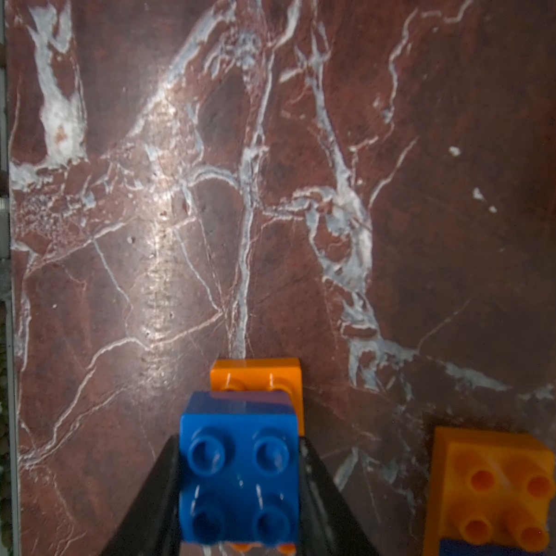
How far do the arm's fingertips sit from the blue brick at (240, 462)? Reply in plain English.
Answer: 13 millimeters from the fingertips.
